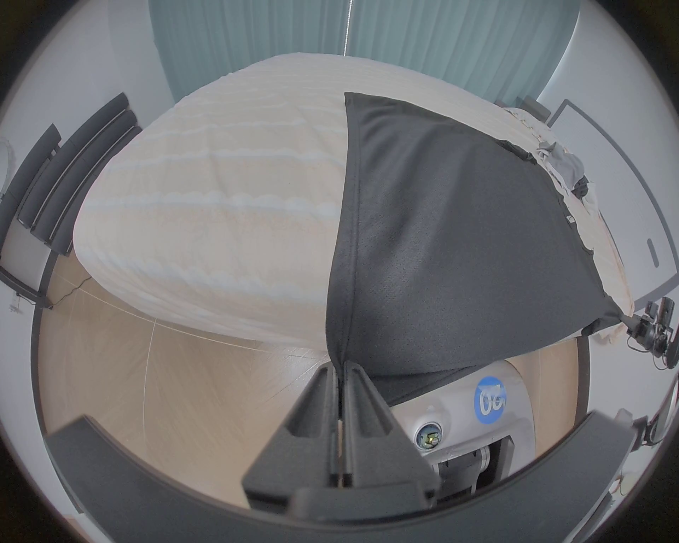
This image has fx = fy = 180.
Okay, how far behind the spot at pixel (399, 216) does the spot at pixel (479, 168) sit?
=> roughly 2.4 in
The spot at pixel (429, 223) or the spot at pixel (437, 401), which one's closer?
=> the spot at pixel (429, 223)
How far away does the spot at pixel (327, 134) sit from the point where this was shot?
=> roughly 8.3 in
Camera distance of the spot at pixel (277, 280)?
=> roughly 5.5 in
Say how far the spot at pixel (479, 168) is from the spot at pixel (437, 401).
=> roughly 15.2 in
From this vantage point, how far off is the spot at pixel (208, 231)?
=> roughly 5.5 in
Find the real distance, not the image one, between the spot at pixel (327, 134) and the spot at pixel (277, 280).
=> roughly 8.1 in
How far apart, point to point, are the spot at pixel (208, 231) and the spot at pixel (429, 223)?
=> roughly 8.1 in
